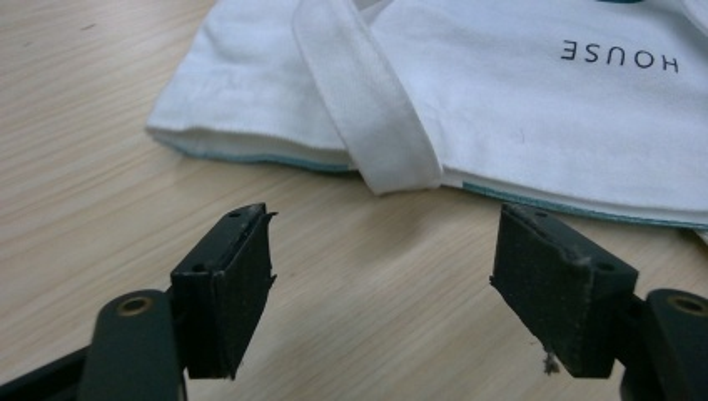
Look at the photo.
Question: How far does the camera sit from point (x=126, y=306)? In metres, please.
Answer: 0.066 metres

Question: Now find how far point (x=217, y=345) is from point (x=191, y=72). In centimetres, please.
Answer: 15.7 centimetres

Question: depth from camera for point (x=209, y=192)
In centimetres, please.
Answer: 15.8 centimetres

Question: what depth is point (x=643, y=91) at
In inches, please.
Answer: 7.1 inches

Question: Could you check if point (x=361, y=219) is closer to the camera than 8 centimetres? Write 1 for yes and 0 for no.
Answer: 0

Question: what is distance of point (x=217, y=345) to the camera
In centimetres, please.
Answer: 6.9 centimetres

